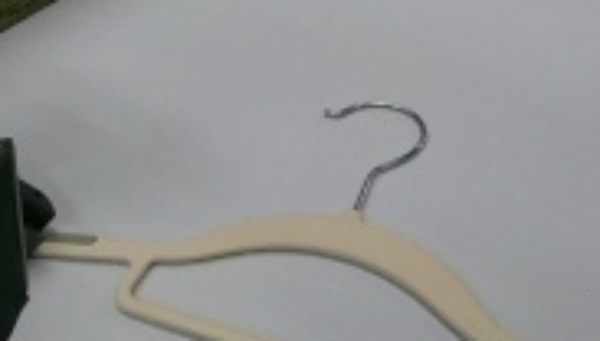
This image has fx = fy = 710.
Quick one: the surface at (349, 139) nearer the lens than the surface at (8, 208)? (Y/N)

N

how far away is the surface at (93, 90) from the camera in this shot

It's about 0.397 metres away.

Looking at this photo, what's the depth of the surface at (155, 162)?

Roughly 0.345 metres from the viewpoint.

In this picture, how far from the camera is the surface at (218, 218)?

Its depth is about 0.311 metres.

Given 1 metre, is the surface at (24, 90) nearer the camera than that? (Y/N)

Y

